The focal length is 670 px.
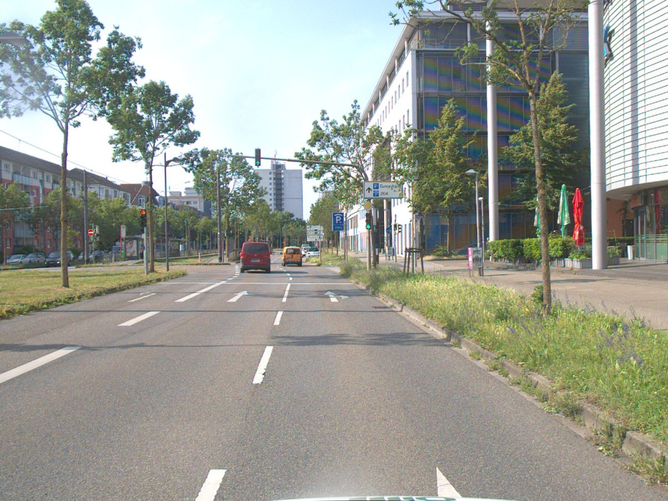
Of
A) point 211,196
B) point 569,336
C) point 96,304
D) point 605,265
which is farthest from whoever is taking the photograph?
point 211,196

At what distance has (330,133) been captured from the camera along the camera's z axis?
36711 millimetres

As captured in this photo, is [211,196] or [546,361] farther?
[211,196]

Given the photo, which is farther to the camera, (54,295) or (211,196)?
(211,196)

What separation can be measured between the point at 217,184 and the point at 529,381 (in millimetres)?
66318

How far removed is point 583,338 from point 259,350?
4.75 meters

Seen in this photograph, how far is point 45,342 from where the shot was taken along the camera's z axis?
37.3ft

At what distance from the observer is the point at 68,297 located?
19.8 metres

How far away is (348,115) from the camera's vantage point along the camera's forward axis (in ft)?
118

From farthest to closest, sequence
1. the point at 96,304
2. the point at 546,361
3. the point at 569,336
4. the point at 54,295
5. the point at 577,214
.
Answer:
the point at 577,214, the point at 54,295, the point at 96,304, the point at 569,336, the point at 546,361

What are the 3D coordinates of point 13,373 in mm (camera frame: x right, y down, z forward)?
(-3959, 1451, 8537)

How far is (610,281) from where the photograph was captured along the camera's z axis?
78.3 feet

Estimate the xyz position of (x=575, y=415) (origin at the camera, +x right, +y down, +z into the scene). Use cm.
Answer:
(223, 145, 612)

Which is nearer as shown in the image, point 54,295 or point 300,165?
point 54,295

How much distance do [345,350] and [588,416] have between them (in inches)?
197

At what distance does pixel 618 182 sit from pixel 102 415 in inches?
1144

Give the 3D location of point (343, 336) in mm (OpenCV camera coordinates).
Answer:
(173, 1469, 12117)

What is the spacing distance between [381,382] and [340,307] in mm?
10115

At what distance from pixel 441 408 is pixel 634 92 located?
26425mm

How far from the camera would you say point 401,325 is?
1382 centimetres

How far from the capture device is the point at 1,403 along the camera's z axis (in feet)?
22.7

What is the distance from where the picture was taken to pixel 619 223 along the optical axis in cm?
6301

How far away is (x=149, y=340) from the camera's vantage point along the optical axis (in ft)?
38.1
